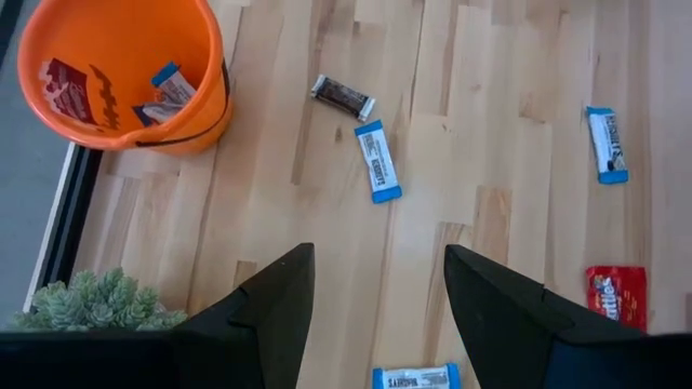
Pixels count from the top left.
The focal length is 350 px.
Q: In which horizontal direction in the image should the gripper be moved to line up with the plant at pixel (102, 303)?
1: right 2: left
A: 2
Q: From the camera's view, does the red packet at pixel (616, 297) sit to the right or to the left of the plant at pixel (102, 303)?
1: left 2: right
A: 2
Q: Would the gripper fingertips undershoot the plant at pixel (102, 303) given a forward move of 27 centimetres?
1: Yes 2: No
A: 2
Q: Would the fingertips end up short of the red packet at pixel (616, 297) if the gripper moved forward exactly 57 centimetres?
1: Yes 2: No
A: 2
